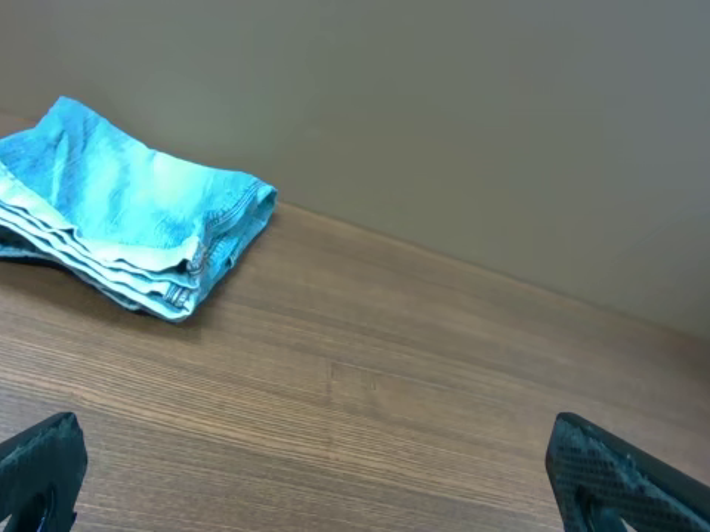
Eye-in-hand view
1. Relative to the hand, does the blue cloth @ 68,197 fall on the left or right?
Looks like left.
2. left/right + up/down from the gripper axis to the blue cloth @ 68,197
The gripper should go 20.8 cm left and 4.8 cm down.
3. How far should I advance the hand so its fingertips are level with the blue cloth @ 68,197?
Around 30.5 cm to go.
